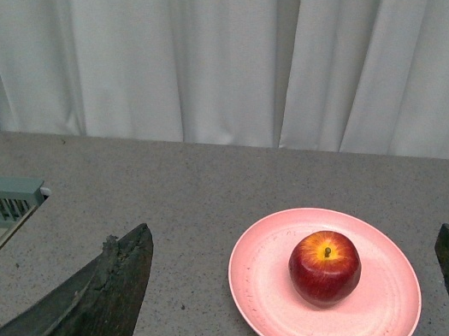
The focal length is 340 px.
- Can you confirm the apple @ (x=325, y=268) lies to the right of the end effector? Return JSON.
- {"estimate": true}
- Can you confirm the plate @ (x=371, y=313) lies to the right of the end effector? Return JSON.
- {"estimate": true}
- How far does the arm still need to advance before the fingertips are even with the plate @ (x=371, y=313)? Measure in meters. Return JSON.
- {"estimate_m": 0.180}
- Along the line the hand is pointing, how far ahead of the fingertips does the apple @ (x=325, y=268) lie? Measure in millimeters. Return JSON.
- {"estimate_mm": 183}
